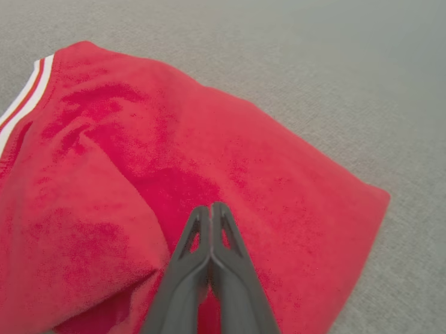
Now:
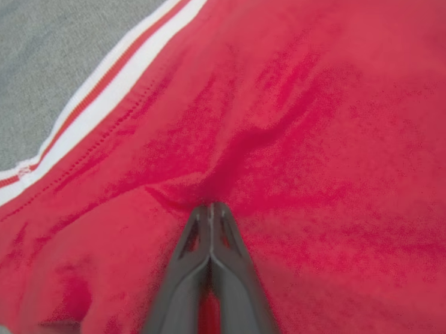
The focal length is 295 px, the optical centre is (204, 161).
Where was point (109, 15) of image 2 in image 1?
out of view
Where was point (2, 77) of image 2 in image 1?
out of view
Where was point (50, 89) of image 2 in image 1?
out of view
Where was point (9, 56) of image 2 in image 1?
out of view
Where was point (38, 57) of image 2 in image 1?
out of view
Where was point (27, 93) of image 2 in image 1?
out of view
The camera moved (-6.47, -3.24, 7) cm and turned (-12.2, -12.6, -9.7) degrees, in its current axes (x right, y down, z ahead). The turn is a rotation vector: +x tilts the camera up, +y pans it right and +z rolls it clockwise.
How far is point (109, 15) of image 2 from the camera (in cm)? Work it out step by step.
In image 1: out of view, so can't triangulate
Depth ≈ 16.8 cm
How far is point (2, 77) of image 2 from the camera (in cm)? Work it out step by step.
In image 1: out of view, so can't triangulate
Depth ≈ 16.2 cm
